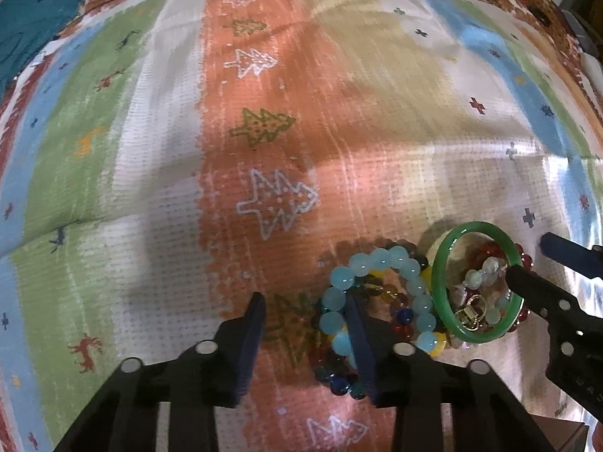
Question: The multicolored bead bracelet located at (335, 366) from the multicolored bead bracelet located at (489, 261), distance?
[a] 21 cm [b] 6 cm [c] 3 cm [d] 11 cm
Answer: d

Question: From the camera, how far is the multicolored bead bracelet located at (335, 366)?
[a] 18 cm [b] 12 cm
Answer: b

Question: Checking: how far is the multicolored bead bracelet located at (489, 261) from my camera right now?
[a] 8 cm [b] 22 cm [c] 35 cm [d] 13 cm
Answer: d

